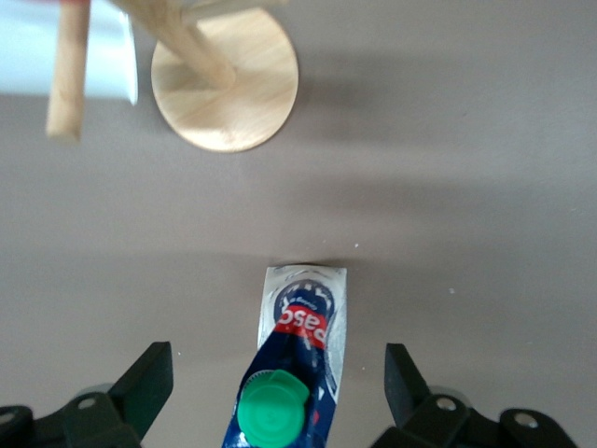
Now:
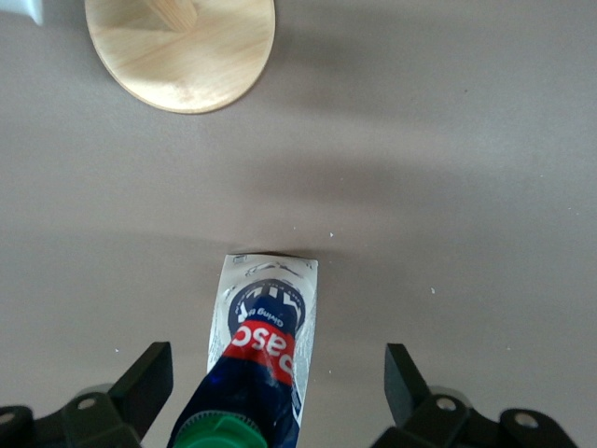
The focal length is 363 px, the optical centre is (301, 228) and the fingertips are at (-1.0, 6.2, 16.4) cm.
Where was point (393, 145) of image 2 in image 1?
[404, 164]
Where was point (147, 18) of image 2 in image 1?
[197, 81]
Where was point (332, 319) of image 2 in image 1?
[362, 320]
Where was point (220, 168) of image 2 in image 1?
[259, 194]
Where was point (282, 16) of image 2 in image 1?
[303, 69]
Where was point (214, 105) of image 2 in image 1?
[252, 143]
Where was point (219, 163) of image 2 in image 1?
[258, 190]
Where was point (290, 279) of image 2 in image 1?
[321, 280]
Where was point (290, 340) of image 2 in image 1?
[322, 319]
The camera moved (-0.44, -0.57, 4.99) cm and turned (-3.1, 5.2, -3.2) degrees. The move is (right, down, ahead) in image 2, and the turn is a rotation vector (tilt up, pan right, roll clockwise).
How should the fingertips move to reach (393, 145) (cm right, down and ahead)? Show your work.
In image 1: (404, 164)
Lens distortion: small
With the camera's turn undone = (404, 164) rotated by (3.1, -5.2, 3.2) degrees = (374, 150)
Shift in x = 374 − 393 = -19 px
Pixels from centre = 374 − 301 = 73 px
Depth = (focal length × move right − pixels from centre × move ahead) / shift = (363 × (-0.44) − 73 × 4.99) / (-19) = (-159.72 − 364.27) / (-19) = -523.99 / (-19) = 27.6 cm
Right of the camera = (x − centre x) × depth / focal length = (393 − 301) × 27.6 / 363 = 7.0 cm
Down from the camera = (y − centre y) × depth / focal length = (145 − 228) × 27.6 / 363 = -6.3 cm
From the fingertips = (right, down, depth) − fingertips = (7.0, -6.3, 27.6) − (-1.0, 6.2, 16.4) = (8.0, -12.5, 11.2) cm
Between the fingers? no
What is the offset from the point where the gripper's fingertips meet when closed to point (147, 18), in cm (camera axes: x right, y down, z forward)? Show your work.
In image 1: (197, 81)
Lens distortion: small
With the camera's turn undone = (197, 81) rotated by (3.1, -5.2, 3.2) degrees = (167, 46)
Shift in y = 46 − 18 = 28 px
Pixels from centre = 46 − 228 = -182 px
Depth = (focal length × move down − pixels from centre × move ahead) / shift = (363 × (-0.57) − (-182) × 4.99) / 28 = (-206.91 − (-908.18)) / 28 = 701.27 / 28 = 25.0 cm
Right of the camera ≈ -10.7 cm
Down from the camera ≈ -14.6 cm
From the fingertips = (right, down, depth) − fingertips = (-10.7, -14.6, 25.0) − (-1.0, 6.2, 16.4) = (-9.7, -20.8, 8.6) cm
Between the fingers? no
